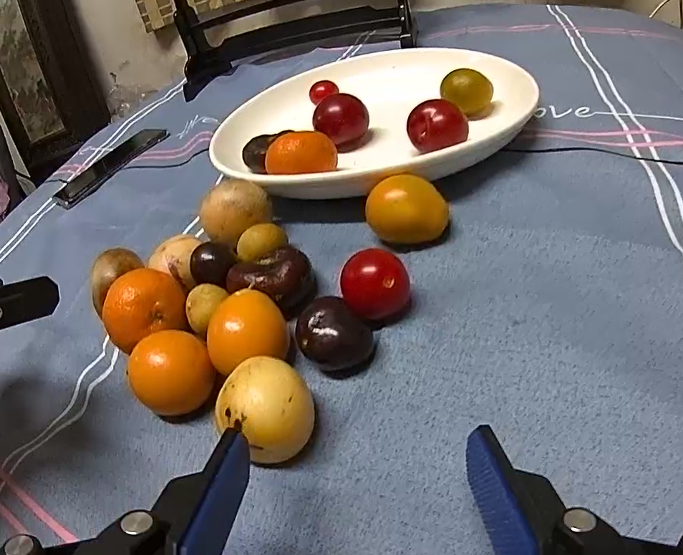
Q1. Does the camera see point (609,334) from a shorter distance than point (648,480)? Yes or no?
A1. No.

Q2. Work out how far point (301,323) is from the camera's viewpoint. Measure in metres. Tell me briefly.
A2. The distance from the camera to point (301,323) is 0.175 metres.

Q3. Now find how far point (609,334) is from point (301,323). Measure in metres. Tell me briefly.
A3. As the crow flies, point (301,323) to point (609,334) is 0.126 metres.

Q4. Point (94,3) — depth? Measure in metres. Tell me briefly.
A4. The distance from the camera to point (94,3) is 1.259 metres.

